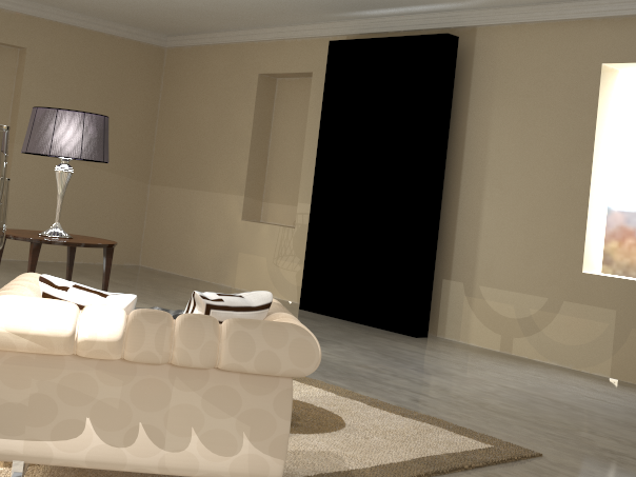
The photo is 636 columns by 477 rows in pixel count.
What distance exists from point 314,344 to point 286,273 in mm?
5611

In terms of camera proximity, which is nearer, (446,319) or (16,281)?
(16,281)

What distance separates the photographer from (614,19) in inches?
234

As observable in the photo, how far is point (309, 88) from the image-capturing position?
8.20 meters

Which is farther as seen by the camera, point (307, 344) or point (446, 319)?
point (446, 319)

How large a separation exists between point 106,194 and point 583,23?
16.2 feet

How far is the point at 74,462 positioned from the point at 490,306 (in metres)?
4.58

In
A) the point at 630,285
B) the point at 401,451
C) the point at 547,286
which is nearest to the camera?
the point at 401,451

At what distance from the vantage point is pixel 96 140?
4.88m

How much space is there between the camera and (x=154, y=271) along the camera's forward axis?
907 centimetres

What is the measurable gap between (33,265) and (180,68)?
482 cm

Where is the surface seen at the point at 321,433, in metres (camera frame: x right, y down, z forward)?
(0.01, 0.71, 3.55)

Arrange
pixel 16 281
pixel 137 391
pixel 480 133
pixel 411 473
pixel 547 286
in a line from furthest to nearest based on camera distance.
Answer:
pixel 480 133 > pixel 547 286 > pixel 411 473 > pixel 16 281 > pixel 137 391

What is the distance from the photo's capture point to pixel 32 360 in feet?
7.42

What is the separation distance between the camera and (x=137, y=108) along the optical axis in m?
9.20

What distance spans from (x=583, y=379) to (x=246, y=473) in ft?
12.4

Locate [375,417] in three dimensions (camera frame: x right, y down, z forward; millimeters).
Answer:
(231, 725, 3939)

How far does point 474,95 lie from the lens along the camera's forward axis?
21.9 feet

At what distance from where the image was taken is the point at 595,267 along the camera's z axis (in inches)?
243

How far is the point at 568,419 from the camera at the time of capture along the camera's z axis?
14.7ft

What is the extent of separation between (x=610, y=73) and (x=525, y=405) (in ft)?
8.21

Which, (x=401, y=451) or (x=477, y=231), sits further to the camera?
(x=477, y=231)

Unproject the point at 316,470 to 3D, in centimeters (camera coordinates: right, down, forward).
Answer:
(-1, 73, 307)
